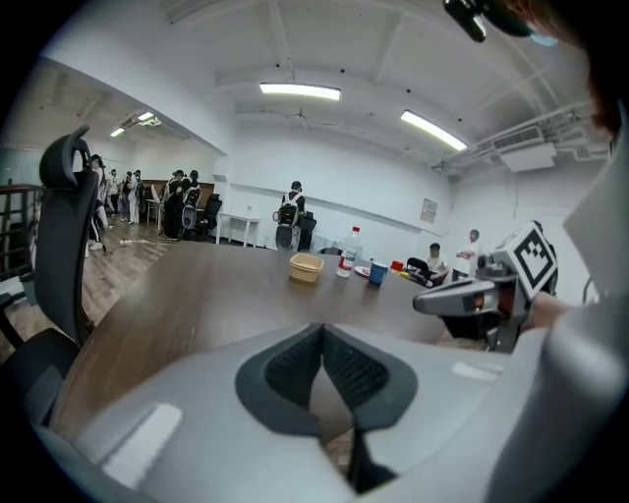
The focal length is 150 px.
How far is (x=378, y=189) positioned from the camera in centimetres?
326.0

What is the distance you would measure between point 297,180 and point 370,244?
2.317 meters

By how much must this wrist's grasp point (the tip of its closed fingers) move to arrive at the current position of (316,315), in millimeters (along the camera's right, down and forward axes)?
(-9, 106, 234)

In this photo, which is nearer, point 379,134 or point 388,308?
point 388,308

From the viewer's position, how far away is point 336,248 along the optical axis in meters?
2.796

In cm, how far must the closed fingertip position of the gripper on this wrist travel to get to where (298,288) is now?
36.3

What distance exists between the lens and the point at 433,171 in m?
3.171

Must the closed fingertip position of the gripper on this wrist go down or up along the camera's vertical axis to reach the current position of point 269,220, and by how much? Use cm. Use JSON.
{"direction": "up", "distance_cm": 78.8}

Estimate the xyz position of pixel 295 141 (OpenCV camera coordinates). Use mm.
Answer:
(-529, -2607, 3067)

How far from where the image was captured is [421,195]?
329.8 centimetres

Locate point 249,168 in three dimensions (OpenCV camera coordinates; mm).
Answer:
(-1675, -2022, 3184)

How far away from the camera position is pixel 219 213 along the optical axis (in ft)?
10.154

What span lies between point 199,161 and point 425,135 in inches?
219.02

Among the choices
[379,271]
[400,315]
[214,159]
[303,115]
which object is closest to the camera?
[400,315]

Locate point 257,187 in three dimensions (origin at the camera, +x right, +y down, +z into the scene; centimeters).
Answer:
(-143.0, -153.3, 327.4)

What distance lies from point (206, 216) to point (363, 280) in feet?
12.544

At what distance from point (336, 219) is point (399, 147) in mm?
2334

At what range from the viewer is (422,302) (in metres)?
0.161

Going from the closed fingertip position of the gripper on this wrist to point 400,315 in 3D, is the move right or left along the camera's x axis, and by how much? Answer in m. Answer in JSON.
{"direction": "right", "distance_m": 0.256}

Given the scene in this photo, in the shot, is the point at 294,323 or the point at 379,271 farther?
the point at 379,271

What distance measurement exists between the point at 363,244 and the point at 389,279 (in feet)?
9.416

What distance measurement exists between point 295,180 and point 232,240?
2.189 meters

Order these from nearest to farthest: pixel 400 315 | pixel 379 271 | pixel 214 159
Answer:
pixel 400 315 < pixel 379 271 < pixel 214 159

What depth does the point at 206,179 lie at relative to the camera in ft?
10.385

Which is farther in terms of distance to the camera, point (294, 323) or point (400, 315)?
point (400, 315)

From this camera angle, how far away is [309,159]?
3.146 m

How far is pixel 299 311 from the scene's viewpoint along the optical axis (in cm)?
34.2
